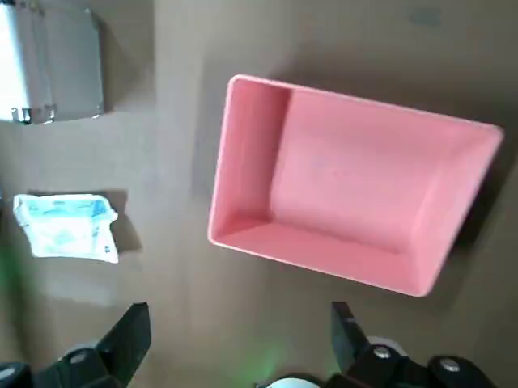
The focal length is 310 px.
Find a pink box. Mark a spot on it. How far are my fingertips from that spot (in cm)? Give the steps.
Where the fingertips would meet: pixel (242, 305), depth ≈ 15.6 cm
Pink box: pixel (351, 187), depth ≈ 49.9 cm
Ahead = object depth − fingertip depth = 49.9 − 15.6 = 34.3 cm
Right of the fingertips ≈ 15.4 cm
Down from the fingertips ≈ -6.7 cm
Distance = √(ahead² + right² + down²) = √(34.3² + 15.4² + (-6.7)²) = 38.2 cm
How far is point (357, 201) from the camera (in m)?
0.504
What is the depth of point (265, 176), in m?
0.519
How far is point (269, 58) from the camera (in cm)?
46.0
